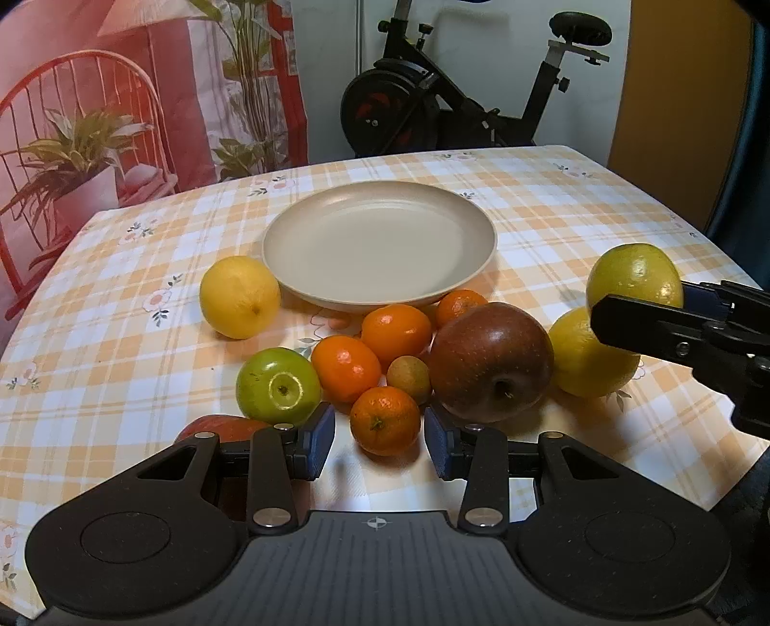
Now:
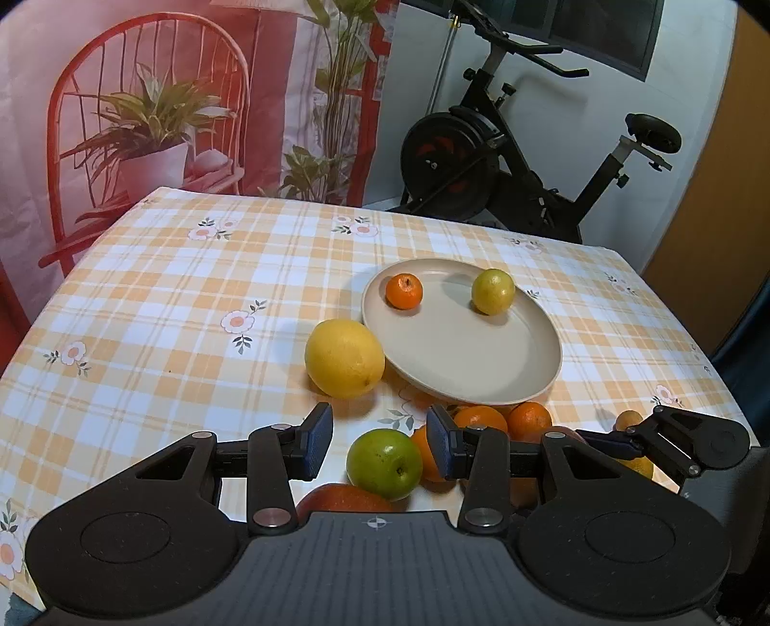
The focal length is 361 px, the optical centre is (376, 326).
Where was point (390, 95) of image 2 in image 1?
[314, 69]
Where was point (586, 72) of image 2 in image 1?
out of view
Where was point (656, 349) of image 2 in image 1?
[627, 223]
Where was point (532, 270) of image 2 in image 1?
[465, 176]
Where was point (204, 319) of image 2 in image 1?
[128, 307]
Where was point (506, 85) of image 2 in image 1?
[422, 26]
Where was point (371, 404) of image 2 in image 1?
[281, 338]
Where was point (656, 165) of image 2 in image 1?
[592, 60]
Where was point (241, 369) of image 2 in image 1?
[158, 339]
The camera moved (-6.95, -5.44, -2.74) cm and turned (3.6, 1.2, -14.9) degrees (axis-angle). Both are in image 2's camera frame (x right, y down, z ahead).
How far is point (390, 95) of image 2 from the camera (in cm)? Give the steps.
In image 1: (314, 69)
Lens distortion: too large to triangulate
Depth by eye ≈ 133.7 cm
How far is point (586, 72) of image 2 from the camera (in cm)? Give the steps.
In image 1: out of view, so can't triangulate
Depth by eye ≈ 93.2 cm
